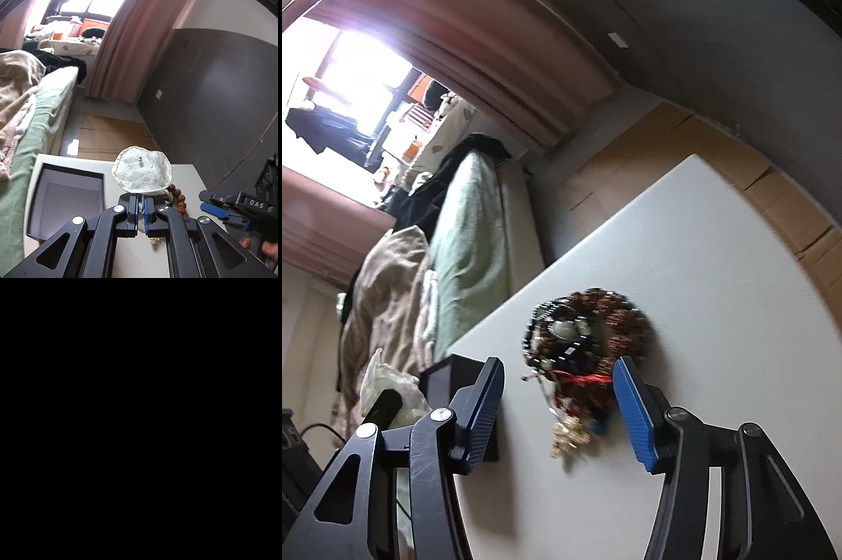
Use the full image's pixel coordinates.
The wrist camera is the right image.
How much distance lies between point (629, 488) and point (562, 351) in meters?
0.120

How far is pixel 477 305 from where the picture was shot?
0.548m

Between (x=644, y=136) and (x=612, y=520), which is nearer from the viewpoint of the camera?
(x=612, y=520)

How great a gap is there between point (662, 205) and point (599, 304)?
0.346 ft

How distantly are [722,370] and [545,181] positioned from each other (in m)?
1.398

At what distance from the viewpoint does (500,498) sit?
0.202m

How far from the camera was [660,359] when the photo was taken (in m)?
0.168

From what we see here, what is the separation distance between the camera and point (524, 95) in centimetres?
114.8

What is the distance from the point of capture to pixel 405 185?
1502 mm

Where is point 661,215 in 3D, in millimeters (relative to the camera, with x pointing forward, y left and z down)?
(213, -86, -56)

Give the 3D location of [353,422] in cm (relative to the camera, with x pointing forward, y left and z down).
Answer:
(60.4, 72.4, 47.8)

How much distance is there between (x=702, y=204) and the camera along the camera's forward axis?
0.187 meters

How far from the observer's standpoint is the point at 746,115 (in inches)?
19.31

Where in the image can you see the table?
[725, 281]

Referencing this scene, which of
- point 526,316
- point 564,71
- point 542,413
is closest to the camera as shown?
point 542,413

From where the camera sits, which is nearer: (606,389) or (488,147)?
(606,389)

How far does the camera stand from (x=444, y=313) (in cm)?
50.5

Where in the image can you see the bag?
(385, 383)

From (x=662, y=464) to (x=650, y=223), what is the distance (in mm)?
195
